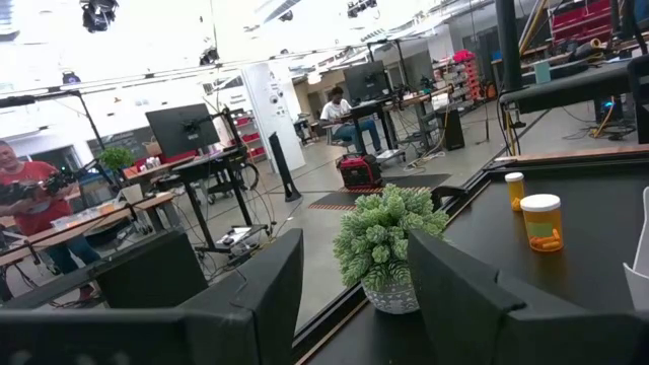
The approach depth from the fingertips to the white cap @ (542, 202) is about 309 mm.
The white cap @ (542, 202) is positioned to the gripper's right.
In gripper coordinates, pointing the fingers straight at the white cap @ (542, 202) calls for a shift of 277 mm right and 115 mm down.
